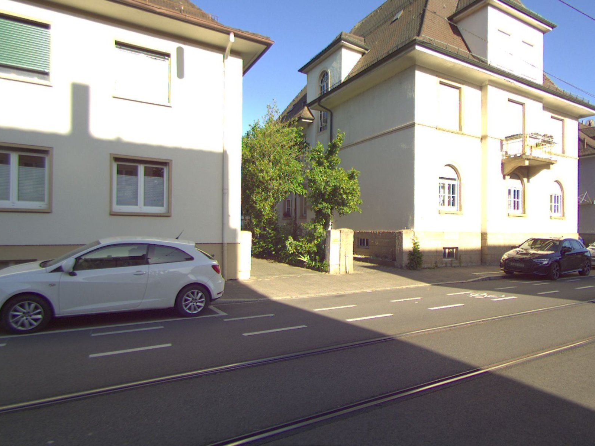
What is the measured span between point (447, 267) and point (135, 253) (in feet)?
40.0

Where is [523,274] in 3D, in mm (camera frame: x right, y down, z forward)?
(8769, 1902, 13814)

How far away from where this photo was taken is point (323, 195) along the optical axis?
44.2ft

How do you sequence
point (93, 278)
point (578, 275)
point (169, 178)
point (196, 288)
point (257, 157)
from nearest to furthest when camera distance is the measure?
point (93, 278), point (196, 288), point (169, 178), point (578, 275), point (257, 157)

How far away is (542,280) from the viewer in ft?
38.1

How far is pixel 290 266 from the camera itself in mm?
13814

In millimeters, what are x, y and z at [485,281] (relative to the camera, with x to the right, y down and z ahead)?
(6068, 1814, 11544)

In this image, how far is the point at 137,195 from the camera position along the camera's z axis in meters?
10.1

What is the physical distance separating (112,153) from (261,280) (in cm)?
514

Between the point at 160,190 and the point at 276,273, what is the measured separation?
4.23 metres

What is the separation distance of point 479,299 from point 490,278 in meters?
4.99

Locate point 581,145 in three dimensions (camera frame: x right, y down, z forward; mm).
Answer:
(21585, -5685, 26912)

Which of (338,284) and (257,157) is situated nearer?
(338,284)

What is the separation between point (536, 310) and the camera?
6.88m

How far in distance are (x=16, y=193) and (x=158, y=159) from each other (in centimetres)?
326

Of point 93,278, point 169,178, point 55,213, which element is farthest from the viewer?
point 169,178

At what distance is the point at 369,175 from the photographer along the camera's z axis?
17.2m

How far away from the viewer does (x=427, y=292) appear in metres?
9.27

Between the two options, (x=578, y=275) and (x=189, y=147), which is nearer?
(x=189, y=147)

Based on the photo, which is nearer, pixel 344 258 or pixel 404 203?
pixel 344 258

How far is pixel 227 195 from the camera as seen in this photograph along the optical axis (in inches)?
436

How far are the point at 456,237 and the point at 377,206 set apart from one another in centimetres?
368

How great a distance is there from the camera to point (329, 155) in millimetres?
13843
